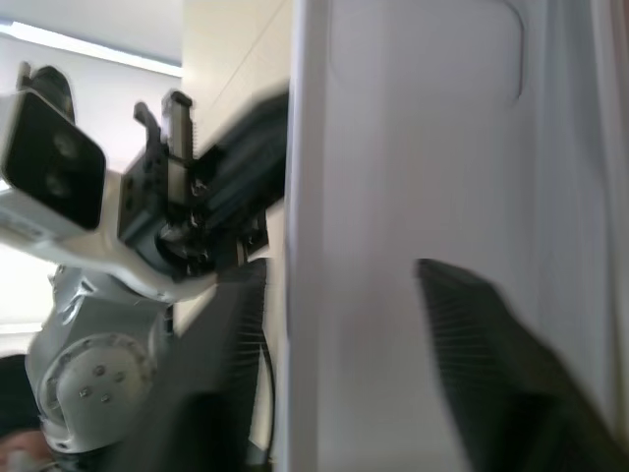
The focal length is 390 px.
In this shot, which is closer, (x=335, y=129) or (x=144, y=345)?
(x=335, y=129)

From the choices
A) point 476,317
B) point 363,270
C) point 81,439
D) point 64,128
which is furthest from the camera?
point 81,439

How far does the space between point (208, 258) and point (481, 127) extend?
117 millimetres

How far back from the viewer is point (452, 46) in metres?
0.122

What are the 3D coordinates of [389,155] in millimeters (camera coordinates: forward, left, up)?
(110, -23, 23)

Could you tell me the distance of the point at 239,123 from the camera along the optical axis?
14.2cm

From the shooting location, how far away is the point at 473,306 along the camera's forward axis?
0.246 feet

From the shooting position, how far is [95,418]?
8.03 inches

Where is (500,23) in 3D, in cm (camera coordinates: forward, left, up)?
(13.1, -6.5, 7.3)

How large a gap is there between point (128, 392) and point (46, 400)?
3.8cm

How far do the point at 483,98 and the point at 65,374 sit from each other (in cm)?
22.6

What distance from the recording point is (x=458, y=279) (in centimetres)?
8.2

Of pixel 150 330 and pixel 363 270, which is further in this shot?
pixel 150 330

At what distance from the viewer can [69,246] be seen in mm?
151

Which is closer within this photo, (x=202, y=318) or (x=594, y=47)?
(x=202, y=318)

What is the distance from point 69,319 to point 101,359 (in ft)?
0.088

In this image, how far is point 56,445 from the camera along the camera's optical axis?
20.8 centimetres

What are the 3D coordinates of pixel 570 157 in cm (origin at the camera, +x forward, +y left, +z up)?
(11.9, -8.1, 2.4)

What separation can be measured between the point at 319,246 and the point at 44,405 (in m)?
0.191

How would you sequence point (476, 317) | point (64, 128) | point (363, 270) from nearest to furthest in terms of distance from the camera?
point (476, 317), point (363, 270), point (64, 128)

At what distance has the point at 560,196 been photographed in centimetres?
11.6

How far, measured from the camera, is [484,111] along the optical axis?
12.0cm

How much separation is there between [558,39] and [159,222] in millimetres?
155
